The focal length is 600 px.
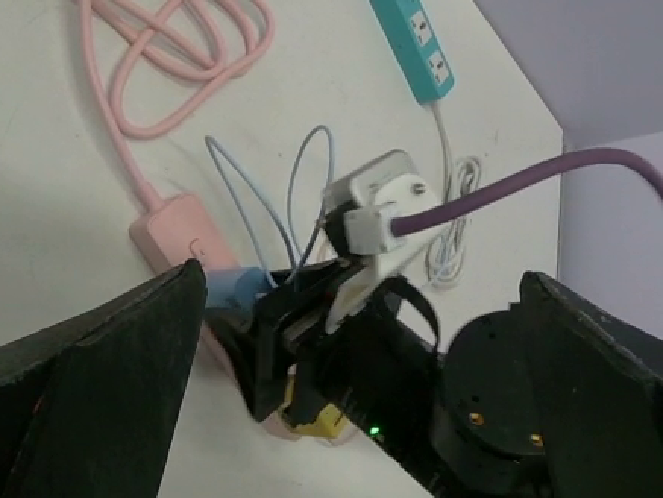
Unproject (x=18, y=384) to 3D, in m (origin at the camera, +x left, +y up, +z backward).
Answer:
(0.040, -0.017, -0.081)

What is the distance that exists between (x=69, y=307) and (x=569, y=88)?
85.7 cm

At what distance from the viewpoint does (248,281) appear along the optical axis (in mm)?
384

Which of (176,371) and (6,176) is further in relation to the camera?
(6,176)

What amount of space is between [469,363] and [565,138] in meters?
0.97

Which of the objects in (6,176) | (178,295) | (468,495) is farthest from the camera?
(6,176)

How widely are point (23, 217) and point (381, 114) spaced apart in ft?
1.24

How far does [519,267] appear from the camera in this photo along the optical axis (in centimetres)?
84.6

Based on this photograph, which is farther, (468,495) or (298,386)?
(298,386)

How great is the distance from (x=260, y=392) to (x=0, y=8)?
269mm

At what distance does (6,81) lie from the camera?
353 mm

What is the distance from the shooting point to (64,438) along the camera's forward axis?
9.1cm

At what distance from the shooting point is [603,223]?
101.4 centimetres

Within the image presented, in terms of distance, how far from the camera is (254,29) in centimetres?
49.6

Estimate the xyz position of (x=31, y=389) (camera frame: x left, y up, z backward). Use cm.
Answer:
(3.9, -1.8, -8.3)

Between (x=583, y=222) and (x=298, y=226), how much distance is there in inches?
28.09

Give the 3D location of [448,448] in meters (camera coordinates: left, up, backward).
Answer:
(-0.047, -0.080, -0.241)

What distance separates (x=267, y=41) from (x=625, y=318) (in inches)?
29.18

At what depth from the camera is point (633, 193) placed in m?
1.00

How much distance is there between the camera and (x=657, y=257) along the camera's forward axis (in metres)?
0.93

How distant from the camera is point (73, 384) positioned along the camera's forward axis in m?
0.09

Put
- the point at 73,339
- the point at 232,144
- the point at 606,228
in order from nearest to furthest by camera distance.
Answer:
the point at 73,339 → the point at 232,144 → the point at 606,228

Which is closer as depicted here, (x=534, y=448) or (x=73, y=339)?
(x=73, y=339)
